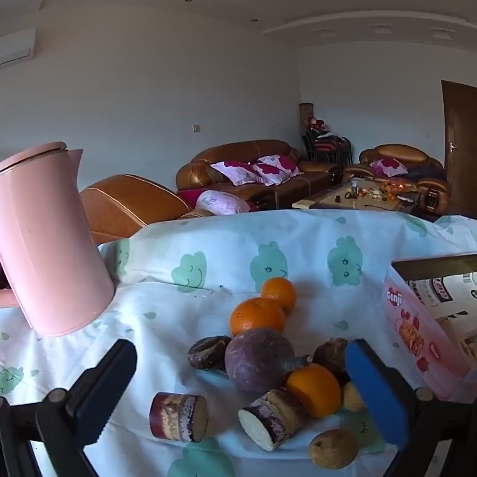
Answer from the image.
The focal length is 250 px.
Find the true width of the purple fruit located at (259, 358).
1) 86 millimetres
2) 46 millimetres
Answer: 2)
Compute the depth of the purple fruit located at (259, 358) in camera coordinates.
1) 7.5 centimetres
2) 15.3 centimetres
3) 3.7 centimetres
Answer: 2)
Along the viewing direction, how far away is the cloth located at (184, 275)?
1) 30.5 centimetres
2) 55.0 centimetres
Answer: 1)
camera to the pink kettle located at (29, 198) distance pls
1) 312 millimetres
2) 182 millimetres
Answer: 2)
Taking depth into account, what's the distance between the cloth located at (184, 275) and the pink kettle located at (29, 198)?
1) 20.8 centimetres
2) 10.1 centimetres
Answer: 1)
